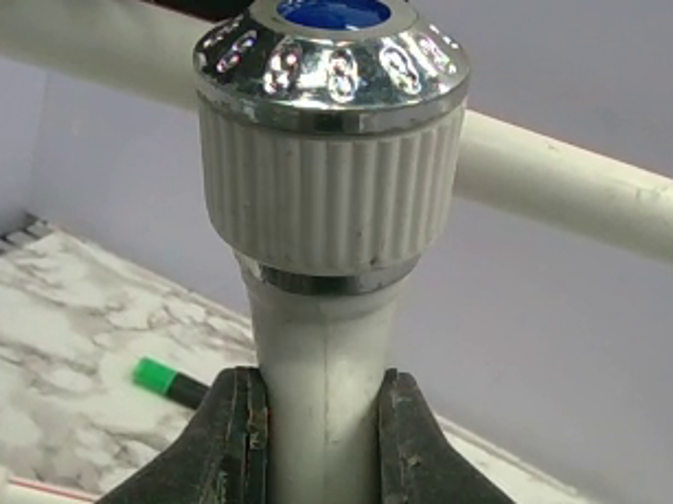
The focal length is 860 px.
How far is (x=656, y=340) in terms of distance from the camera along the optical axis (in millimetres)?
719

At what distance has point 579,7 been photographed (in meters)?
0.655

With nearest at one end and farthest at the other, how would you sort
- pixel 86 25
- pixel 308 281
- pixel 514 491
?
pixel 514 491, pixel 308 281, pixel 86 25

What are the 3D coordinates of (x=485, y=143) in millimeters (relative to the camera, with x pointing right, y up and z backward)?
(42, 30, -239)

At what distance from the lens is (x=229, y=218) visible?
0.116 meters

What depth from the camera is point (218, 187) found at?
0.381 feet

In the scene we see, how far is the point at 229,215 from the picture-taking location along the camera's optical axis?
116 millimetres

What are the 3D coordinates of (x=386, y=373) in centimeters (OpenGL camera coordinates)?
(0.8, -1.9, -13.6)

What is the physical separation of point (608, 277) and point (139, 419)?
1.317 ft

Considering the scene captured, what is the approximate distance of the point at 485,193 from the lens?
0.245 metres

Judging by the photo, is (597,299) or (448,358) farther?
(448,358)

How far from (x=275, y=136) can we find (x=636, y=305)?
0.667 m

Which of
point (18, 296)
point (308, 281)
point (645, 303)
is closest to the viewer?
point (308, 281)

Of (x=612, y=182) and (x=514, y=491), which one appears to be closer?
(x=514, y=491)

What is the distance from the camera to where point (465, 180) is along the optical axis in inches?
9.56

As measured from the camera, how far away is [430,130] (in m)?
0.109

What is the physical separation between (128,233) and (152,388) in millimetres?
231

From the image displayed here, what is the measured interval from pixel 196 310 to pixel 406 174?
74.8cm

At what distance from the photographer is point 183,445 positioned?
0.358 ft

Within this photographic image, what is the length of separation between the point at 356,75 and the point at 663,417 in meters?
0.715

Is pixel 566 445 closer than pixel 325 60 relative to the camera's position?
No

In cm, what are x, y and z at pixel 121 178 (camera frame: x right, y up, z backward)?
(-21.4, 7.3, -86.9)
